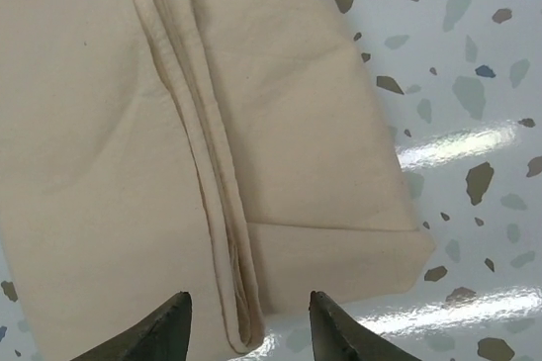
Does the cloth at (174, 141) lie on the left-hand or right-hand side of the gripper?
left
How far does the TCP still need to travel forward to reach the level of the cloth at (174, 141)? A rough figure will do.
approx. 95 mm
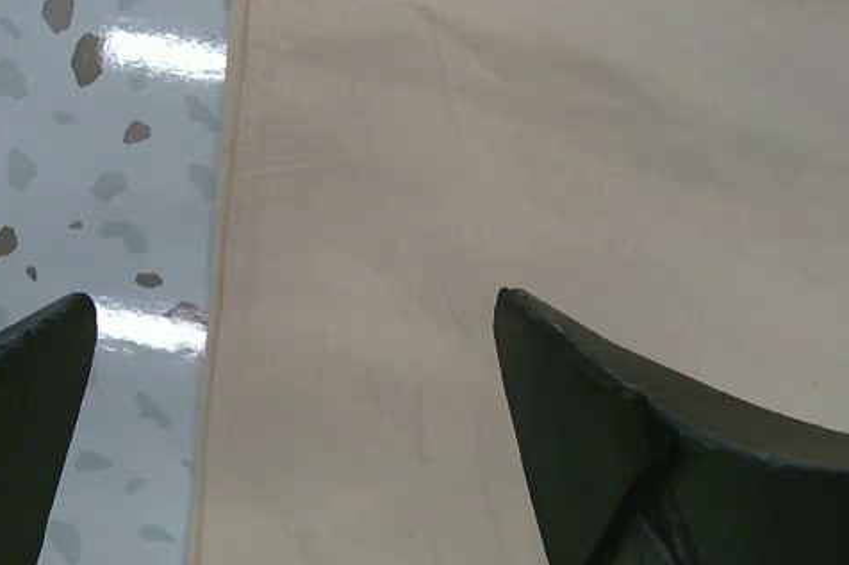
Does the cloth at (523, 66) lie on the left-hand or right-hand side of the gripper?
right
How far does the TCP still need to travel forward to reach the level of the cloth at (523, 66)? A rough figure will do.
approx. 137 mm
